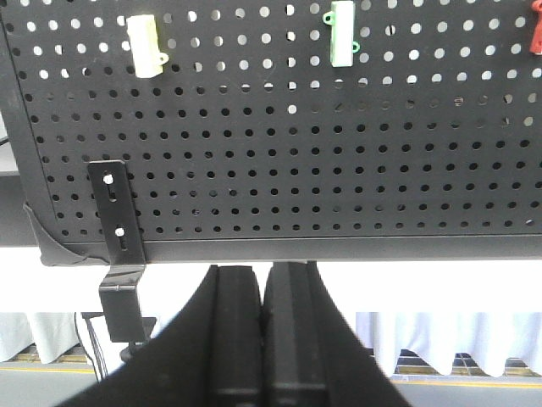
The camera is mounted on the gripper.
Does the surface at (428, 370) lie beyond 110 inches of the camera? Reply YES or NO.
NO
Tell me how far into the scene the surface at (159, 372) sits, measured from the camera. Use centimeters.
The camera is 6.6 centimeters from the surface at (159, 372).
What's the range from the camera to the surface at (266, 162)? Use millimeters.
The depth is 313 millimeters.
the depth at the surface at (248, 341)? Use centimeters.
It's 8.1 centimeters away.
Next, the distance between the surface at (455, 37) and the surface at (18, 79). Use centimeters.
The distance is about 30.1 centimeters.
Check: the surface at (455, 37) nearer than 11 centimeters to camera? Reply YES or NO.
NO
